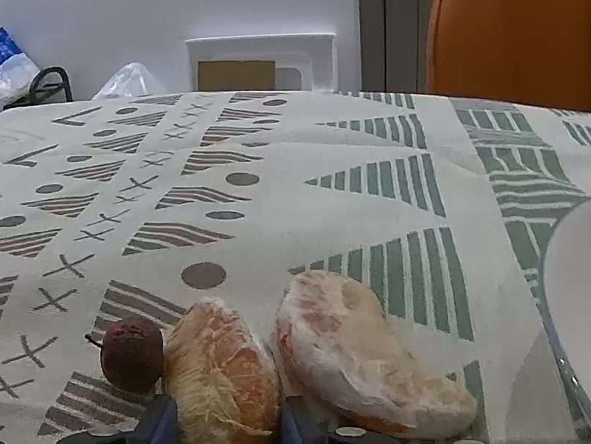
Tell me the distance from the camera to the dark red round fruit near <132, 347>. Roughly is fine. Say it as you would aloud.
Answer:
Eighteen centimetres
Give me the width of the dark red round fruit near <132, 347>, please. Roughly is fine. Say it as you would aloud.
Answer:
Two centimetres
